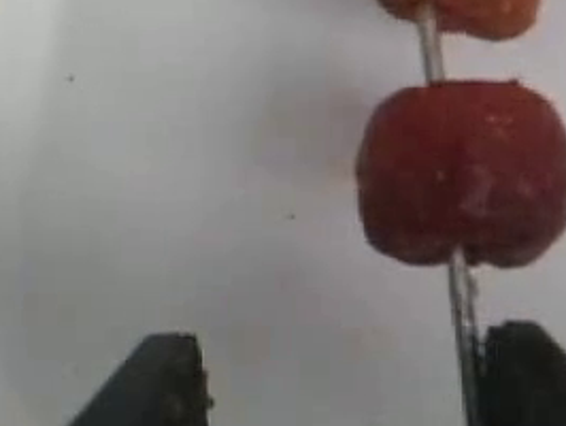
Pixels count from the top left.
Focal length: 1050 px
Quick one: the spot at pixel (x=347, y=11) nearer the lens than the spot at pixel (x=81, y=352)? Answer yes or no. yes
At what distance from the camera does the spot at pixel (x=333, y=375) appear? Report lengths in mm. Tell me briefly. Maybe 166 mm.
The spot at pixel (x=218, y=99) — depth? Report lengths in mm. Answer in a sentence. It's about 176 mm away.
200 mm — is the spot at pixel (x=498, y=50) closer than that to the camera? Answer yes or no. yes
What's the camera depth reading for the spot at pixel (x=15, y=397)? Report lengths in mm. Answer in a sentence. That's 202 mm.
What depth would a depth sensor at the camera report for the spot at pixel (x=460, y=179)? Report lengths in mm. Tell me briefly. Estimated at 105 mm.
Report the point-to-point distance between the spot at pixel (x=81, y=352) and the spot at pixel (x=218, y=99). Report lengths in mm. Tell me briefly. approx 54 mm
